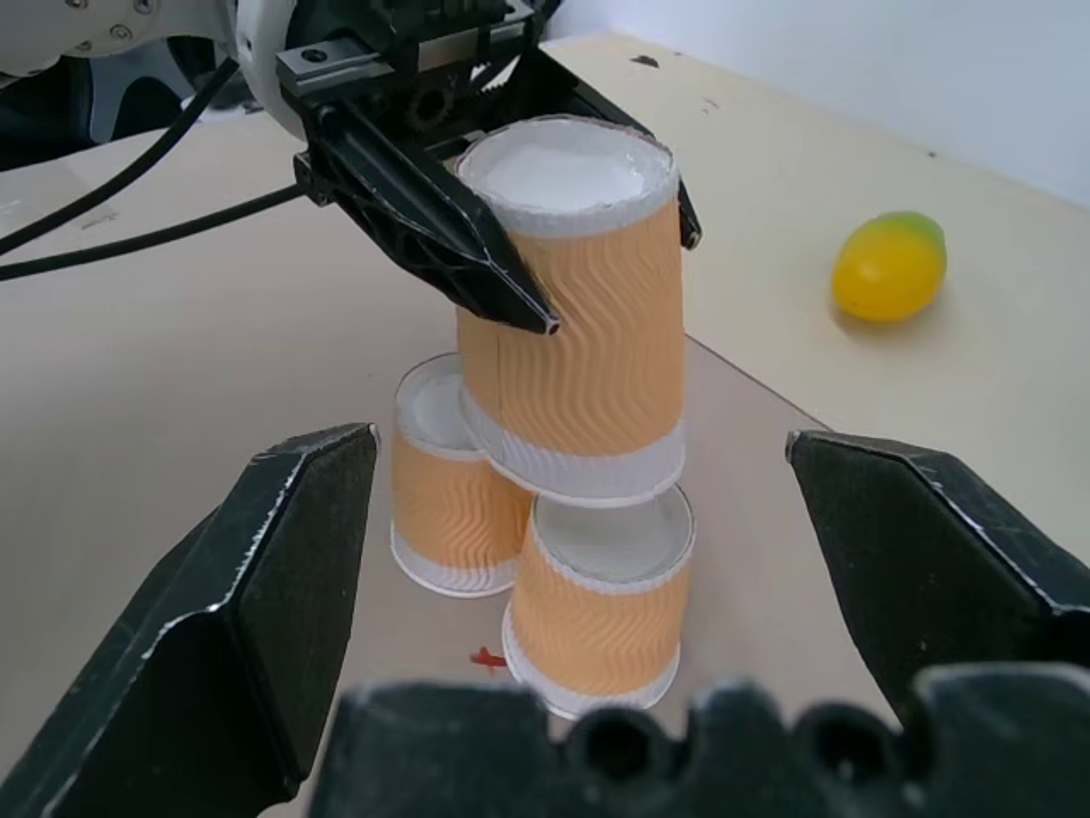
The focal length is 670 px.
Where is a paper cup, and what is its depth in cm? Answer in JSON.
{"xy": [596, 612], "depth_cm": 21.6}
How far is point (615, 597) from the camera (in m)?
0.211
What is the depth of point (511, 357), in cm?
17.3
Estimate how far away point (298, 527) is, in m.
0.070
